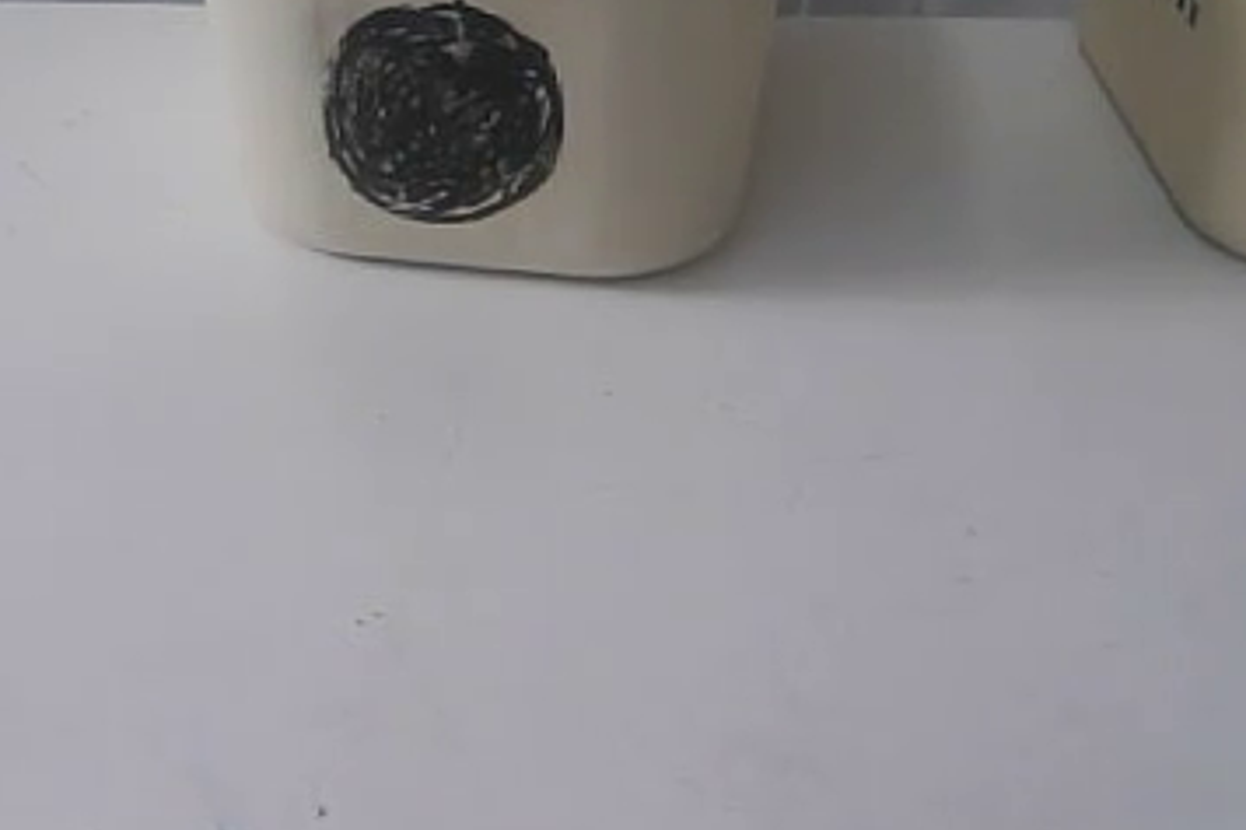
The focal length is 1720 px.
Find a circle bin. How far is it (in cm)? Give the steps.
Position in the image: (505, 110)
Edges: (229, 70), (761, 70)
Span in pixels = 761 - 229 = 532 px
Physical span ~ 14.7 cm
Distance from the camera = focal length * physical span / span in pixels = 1720 * 14.7 / 532 = 47.5 cm
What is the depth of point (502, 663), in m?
0.373
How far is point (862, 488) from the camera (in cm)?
42.9
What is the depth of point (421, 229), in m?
0.493
